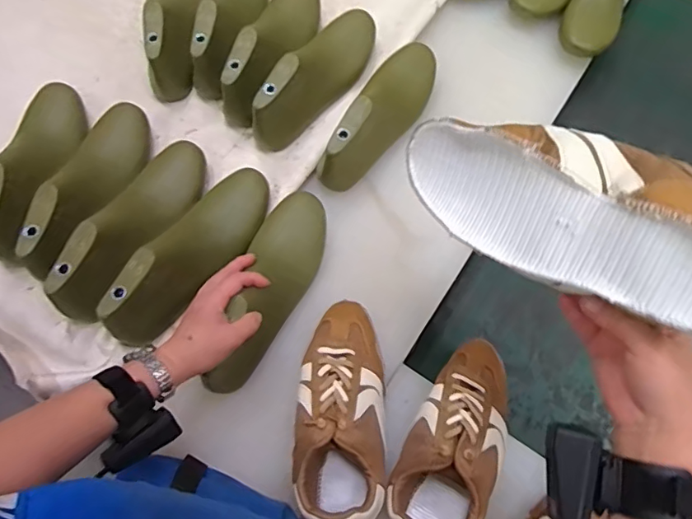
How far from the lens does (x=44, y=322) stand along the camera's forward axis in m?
0.619

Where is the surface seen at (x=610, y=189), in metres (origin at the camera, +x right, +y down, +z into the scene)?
(0.168, -0.044, 0.333)

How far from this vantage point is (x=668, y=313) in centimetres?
30.9

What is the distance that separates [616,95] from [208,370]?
73.3 cm

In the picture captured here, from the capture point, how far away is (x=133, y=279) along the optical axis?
1.813 ft

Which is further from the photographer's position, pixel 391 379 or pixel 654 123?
pixel 654 123

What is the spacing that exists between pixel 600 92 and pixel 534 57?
0.411ft

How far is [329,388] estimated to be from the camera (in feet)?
1.790

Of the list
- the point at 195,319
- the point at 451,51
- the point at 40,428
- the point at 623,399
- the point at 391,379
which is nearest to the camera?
the point at 623,399

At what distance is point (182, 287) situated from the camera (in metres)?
0.600

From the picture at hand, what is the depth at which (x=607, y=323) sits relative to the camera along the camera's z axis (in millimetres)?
352

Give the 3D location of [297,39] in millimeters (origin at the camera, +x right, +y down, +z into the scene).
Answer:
(-69, -316, 754)

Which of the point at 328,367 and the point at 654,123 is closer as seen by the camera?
the point at 328,367

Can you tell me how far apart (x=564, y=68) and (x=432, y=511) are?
64.8 cm

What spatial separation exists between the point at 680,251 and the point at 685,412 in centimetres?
10.3

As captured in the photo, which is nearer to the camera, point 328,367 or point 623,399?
point 623,399

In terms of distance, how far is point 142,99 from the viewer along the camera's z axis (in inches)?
29.80

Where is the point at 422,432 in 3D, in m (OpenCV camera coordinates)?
(0.078, 0.176, 0.533)

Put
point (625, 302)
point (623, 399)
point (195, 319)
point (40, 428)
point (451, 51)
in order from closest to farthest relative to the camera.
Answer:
point (625, 302) < point (623, 399) < point (40, 428) < point (195, 319) < point (451, 51)

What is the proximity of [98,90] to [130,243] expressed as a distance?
310mm

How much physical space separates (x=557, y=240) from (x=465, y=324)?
33.8 centimetres

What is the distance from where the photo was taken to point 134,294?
555 mm

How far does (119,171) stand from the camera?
2.177ft
